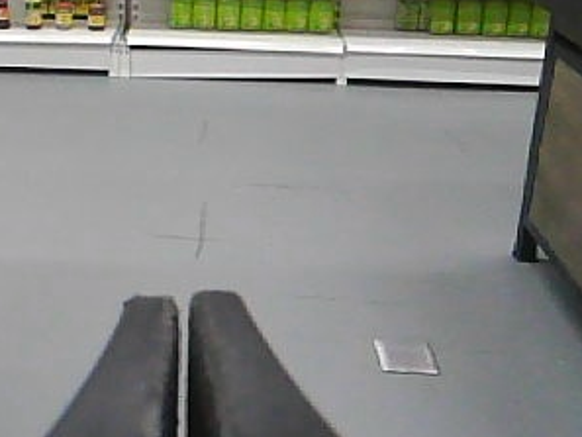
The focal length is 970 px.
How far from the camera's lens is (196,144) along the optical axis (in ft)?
10.313

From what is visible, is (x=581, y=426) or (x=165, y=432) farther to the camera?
(x=581, y=426)

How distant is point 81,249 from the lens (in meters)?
2.354

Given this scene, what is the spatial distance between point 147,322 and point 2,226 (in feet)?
8.045

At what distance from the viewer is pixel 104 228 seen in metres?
2.484

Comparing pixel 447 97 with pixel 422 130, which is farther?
pixel 447 97

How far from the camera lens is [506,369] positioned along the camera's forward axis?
79.39 inches

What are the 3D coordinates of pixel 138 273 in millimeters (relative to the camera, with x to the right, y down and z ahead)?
(-358, 130, 2268)

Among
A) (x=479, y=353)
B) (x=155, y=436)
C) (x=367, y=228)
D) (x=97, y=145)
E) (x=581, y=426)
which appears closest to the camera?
(x=155, y=436)

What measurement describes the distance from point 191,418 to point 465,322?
2.111 metres

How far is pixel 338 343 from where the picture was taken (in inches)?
80.67

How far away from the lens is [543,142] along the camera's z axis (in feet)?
7.558

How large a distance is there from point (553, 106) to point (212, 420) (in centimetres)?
224.7

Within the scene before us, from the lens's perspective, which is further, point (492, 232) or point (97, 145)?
point (97, 145)

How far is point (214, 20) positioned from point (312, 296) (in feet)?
6.688

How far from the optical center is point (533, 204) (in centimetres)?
238.5

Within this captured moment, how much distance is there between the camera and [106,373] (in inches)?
3.83

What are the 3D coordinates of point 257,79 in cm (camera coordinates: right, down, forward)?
(-13.3, -56.2, 389.9)

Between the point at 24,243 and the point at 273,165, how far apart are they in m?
0.906

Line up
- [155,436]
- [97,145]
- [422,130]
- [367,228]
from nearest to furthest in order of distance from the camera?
[155,436], [367,228], [97,145], [422,130]

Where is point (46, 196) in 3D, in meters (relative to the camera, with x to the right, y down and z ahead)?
(-0.680, -0.056, 2.647)

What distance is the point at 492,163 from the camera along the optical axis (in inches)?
123.86

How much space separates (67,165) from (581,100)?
1.501 meters
